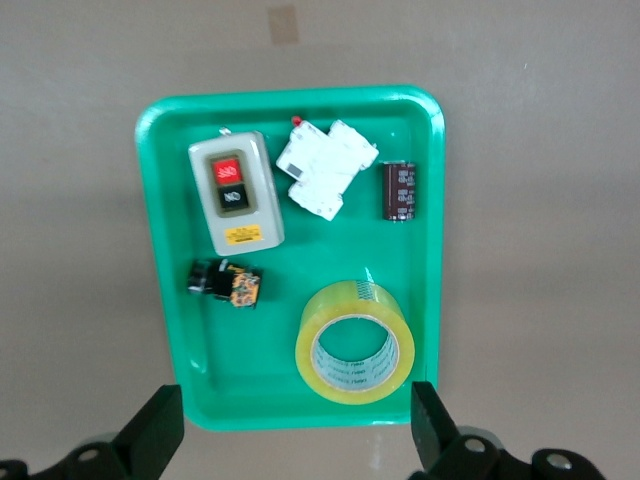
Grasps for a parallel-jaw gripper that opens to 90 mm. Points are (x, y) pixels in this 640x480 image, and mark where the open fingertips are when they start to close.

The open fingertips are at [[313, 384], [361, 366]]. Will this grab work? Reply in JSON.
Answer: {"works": false, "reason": "finger_hits_object"}

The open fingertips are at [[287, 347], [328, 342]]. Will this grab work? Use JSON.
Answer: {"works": true}

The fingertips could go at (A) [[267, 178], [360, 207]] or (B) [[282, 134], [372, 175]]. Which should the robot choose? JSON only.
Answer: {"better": "B", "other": "blocked"}

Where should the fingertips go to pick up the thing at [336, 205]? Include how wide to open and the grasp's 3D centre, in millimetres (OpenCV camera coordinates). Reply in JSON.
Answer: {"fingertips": [[283, 138], [360, 181]], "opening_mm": 79, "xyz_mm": [-1, -75, 348]}

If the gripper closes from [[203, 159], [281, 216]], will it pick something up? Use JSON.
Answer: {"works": false, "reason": "too_narrow"}

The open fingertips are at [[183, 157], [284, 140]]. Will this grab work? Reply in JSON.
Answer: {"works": true}

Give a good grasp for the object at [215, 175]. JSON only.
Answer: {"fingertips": [[198, 200], [288, 176]]}

